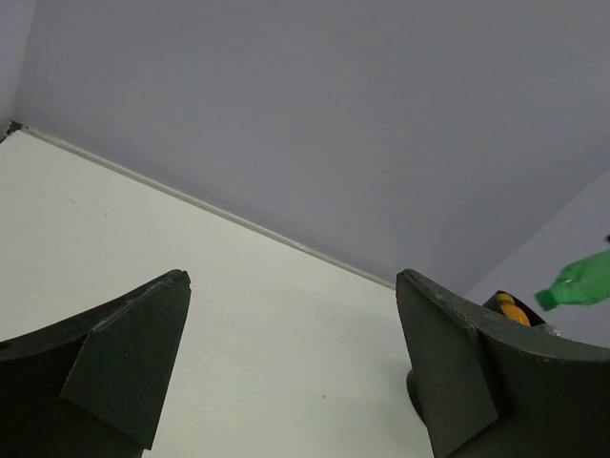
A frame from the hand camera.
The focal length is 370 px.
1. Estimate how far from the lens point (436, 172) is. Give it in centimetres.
85.8
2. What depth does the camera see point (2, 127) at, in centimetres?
64.9
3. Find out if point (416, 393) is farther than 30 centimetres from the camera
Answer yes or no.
Yes.
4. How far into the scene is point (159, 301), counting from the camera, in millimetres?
121
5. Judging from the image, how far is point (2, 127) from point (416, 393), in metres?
0.893
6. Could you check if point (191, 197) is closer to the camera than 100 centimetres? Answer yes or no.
Yes.
